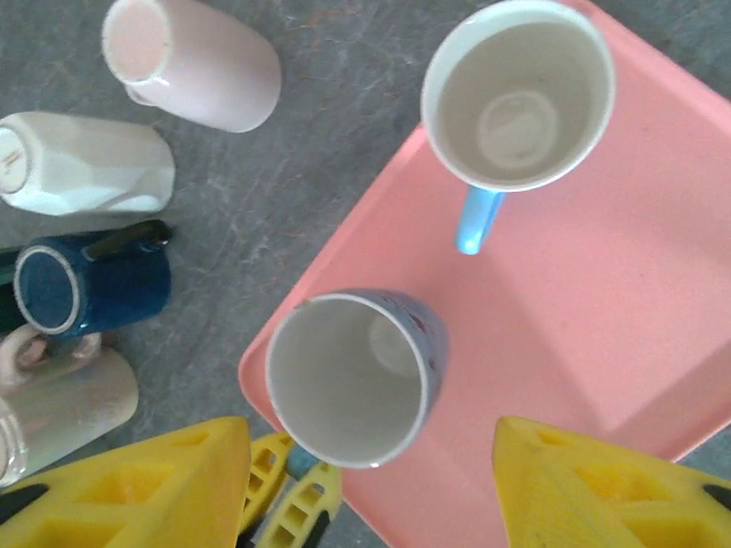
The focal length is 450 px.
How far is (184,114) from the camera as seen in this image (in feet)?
1.025

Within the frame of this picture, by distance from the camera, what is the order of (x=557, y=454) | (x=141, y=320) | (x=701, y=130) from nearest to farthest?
(x=557, y=454), (x=701, y=130), (x=141, y=320)

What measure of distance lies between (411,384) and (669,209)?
0.193 meters

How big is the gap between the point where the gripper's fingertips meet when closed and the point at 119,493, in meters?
0.046

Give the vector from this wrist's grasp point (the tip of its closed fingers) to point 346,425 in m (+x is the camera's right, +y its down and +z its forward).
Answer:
(-0.013, 0.046, 0.140)

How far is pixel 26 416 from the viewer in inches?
13.71

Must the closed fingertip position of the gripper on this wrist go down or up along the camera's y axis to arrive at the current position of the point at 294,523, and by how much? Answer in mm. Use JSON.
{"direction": "down", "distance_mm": 89}

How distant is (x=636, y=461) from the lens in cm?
7.0

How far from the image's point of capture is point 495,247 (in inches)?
12.24

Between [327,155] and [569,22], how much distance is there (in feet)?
0.645

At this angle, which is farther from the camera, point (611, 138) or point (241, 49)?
point (241, 49)

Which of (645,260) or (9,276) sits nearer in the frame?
(645,260)

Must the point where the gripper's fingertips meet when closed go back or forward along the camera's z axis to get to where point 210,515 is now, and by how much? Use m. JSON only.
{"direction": "back", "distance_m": 0.020}

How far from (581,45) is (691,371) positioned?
0.217 metres

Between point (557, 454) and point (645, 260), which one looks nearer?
point (557, 454)

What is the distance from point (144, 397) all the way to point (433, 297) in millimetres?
314

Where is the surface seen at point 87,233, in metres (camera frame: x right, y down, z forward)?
(-0.235, -0.031, 0.367)

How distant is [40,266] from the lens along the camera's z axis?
0.345 metres

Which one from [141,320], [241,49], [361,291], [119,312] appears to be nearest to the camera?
[361,291]

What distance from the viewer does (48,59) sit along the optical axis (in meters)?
0.423

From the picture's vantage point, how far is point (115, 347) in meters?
0.448

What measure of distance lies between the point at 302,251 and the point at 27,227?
32.2 centimetres

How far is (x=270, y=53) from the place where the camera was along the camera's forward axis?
1.096 feet

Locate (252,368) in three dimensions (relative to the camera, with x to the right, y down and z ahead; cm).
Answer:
(-10.2, 8.5, 38.7)

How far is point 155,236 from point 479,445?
0.316 meters

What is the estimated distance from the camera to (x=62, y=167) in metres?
0.304

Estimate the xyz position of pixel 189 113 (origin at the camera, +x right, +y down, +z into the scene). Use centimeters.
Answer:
(-12.7, -11.0, 31.0)
